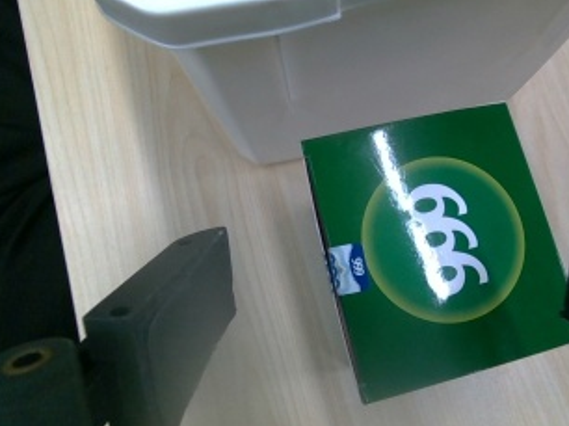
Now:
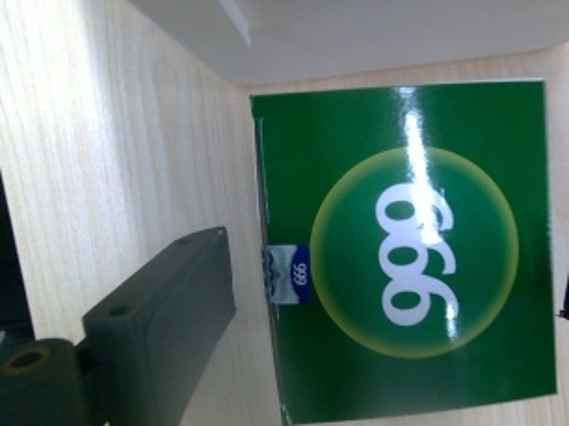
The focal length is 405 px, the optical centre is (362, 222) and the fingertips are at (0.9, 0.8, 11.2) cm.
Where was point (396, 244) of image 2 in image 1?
[429, 230]
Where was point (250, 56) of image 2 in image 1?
[292, 120]
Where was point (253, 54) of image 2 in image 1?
[295, 118]
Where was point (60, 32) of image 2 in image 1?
[118, 150]
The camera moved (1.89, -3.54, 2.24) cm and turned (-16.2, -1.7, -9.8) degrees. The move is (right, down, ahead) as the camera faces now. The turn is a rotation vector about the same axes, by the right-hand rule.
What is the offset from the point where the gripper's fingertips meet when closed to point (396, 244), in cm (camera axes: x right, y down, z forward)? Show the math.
Match in image 1: (429, 230)
Lens distortion: small
Without the rotation = (429, 230) rotated by (16.2, 1.7, 9.8) degrees = (451, 126)
Disparity in y = 126 - 244 = -118 px
Pixels from centre = 126 - 222 = -96 px
Depth = (focal length * move down - pixels from centre * move ahead) / disparity = (405 * (-3.54) - (-96) * 2.24) / (-118) = (-1433.7 - (-215.04)) / (-118) = -1218.66 / (-118) = 10.3 cm
Right of the camera = (x - centre x) * depth / focal length = (396 - 362) * 10.3 / 405 = 0.9 cm
Down from the camera = (y - centre y) * depth / focal length = (244 - 222) * 10.3 / 405 = 0.6 cm
From the fingertips = (right, down, depth) - fingertips = (0.9, 0.6, 10.3) - (0.9, 0.8, 11.2) = (0.0, -0.2, -0.9) cm
Would the fingertips close on that exact spot? yes
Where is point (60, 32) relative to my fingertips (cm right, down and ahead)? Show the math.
Match in image 1: (118, 150)
Lens distortion: small
Without the rotation = (118, 150) rotated by (16.2, 1.7, 9.8) degrees = (135, -21)
Disparity in x = 135 - 60 = 75 px
Pixels from centre = 135 - 362 = -227 px
Depth = (focal length * move right - pixels from centre * move ahead) / disparity = (405 * 1.89 - (-227) * 2.24) / 75 = (765.45 - (-508.48)) / 75 = 1273.93 / 75 = 17.0 cm
Right of the camera ≈ -12.9 cm
Down from the camera ≈ -8.0 cm
From the fingertips = (right, down, depth) - fingertips = (-12.9, -8.0, 17.0) - (0.9, 0.8, 11.2) = (-13.8, -8.8, 5.8) cm
Would the fingertips close on that exact spot? no
